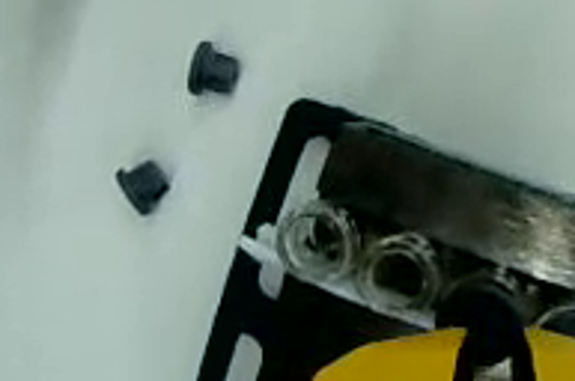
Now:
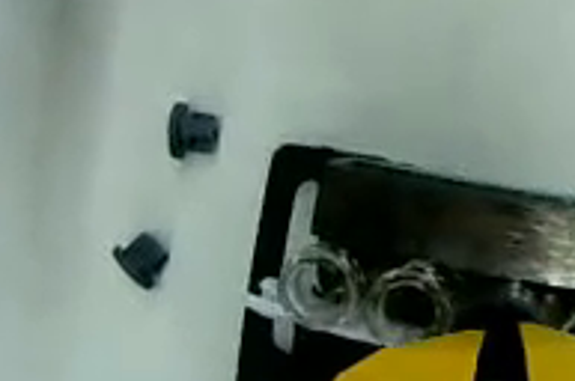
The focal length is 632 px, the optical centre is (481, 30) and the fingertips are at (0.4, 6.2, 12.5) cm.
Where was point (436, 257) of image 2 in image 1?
[431, 231]
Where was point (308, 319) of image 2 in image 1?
[298, 270]
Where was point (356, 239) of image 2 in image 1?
[357, 201]
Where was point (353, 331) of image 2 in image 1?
[341, 289]
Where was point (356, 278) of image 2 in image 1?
[351, 238]
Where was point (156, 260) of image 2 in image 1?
[157, 189]
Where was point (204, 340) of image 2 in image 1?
[191, 274]
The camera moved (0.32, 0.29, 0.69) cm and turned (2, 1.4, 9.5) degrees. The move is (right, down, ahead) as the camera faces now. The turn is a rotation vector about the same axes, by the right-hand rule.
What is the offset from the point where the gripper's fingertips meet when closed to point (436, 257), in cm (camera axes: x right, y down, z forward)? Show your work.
In image 1: (431, 231)
Lens distortion: small
With the camera's turn undone = (431, 231) rotated by (-2, -1.4, -9.5) degrees = (451, 263)
Parallax in x = 451 - 436 = 15 px
Pixels from centre = 451 - 481 = -30 px
Depth = (focal length * move right - pixels from centre * move ahead) / parallax = (632 * 0.32 - (-30) * 0.69) / 15 = (202.24 - (-20.7)) / 15 = 222.94 / 15 = 14.9 cm
Right of the camera ≈ -1.1 cm
Down from the camera ≈ 5.6 cm
From the fingertips = (right, down, depth) - fingertips = (-1.1, 5.6, 14.9) - (0.4, 6.2, 12.5) = (-1.5, -0.6, 2.4) cm
Is that point where the fingertips would close? no
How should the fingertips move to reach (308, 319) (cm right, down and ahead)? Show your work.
In image 1: (298, 270)
Lens distortion: too large to triangulate
Depth ≈ 13.5 cm
Right of the camera ≈ -4.1 cm
Down from the camera ≈ 6.9 cm
From the fingertips = (right, down, depth) - fingertips = (-4.1, 6.9, 13.5) - (0.4, 6.2, 12.5) = (-4.5, 0.7, 1.0) cm
Is that point where the fingertips would close? maybe
